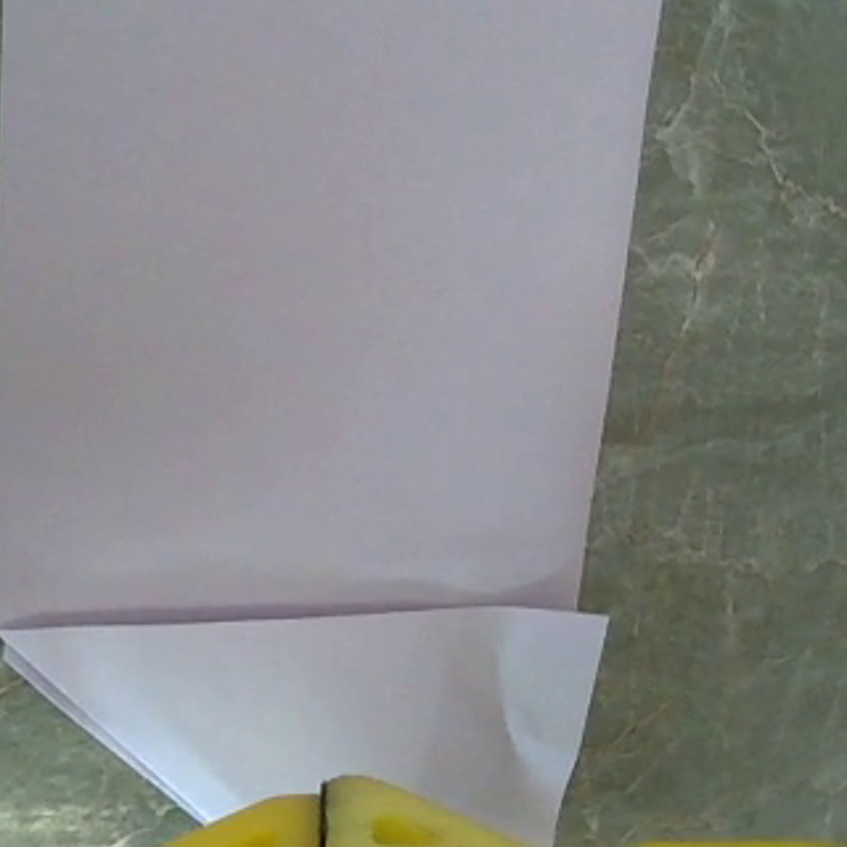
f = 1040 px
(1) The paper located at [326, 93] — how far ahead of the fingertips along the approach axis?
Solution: About 7.3 cm
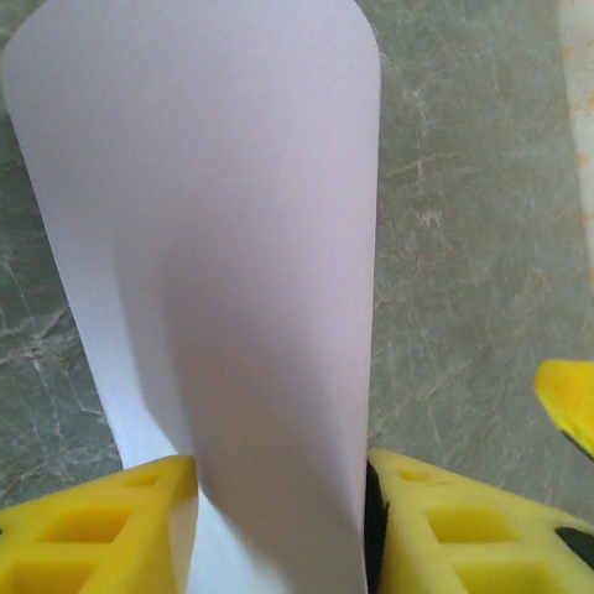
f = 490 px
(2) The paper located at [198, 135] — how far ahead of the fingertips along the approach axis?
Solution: About 1.3 cm
